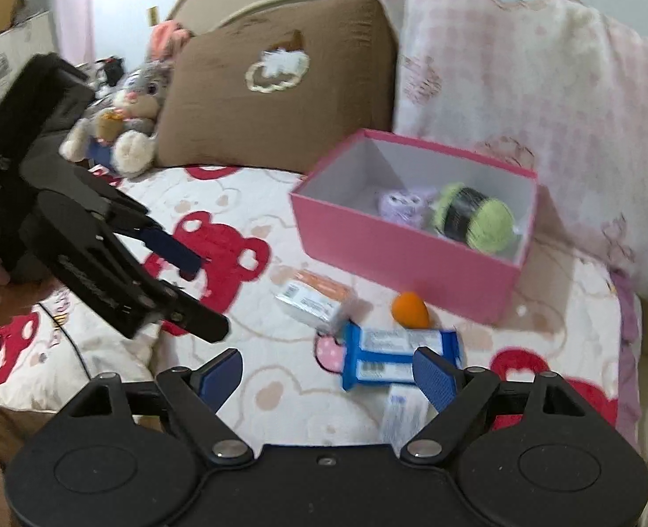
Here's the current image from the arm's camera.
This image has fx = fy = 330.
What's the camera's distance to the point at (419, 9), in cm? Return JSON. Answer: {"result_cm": 35.9}
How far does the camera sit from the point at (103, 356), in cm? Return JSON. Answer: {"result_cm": 29.9}
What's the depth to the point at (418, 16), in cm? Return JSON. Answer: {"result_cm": 36.6}
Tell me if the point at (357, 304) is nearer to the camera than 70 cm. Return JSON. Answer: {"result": true}
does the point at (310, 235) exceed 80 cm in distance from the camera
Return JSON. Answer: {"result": false}
